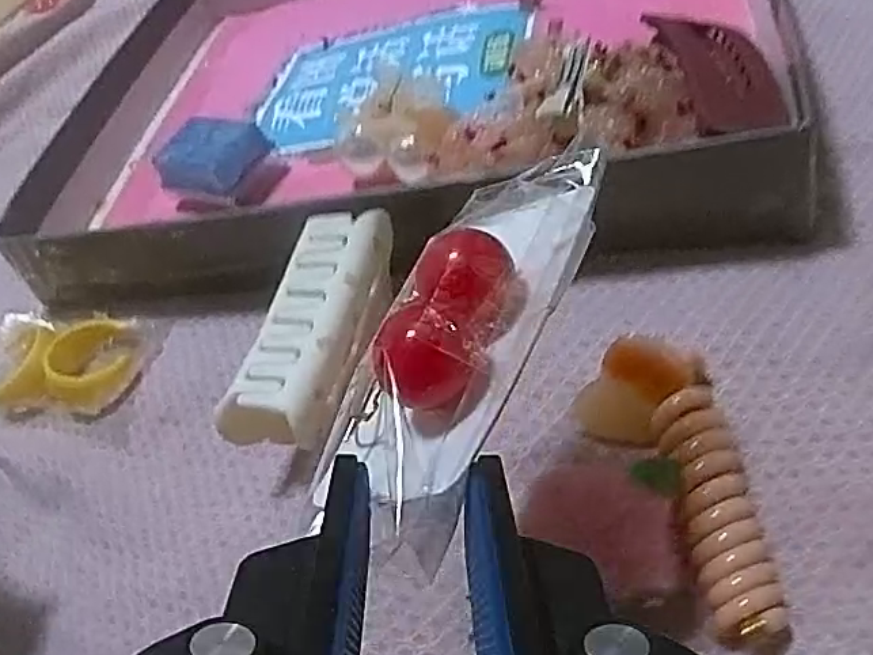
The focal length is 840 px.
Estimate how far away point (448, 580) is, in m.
0.19
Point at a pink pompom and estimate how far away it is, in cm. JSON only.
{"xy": [592, 510], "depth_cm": 18.1}
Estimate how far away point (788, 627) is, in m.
0.16
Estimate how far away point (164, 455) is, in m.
0.25
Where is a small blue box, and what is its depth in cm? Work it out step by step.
Location: (215, 154)
Opposite edges: (175, 193), (246, 122)
Size in the image = sqrt((246 - 175)^2 + (193 - 122)^2) = 100 px
True size: about 4.1 cm
Depth = focal length * true size / size in the image = 840 * 4.1 / 100 = 34.4 cm
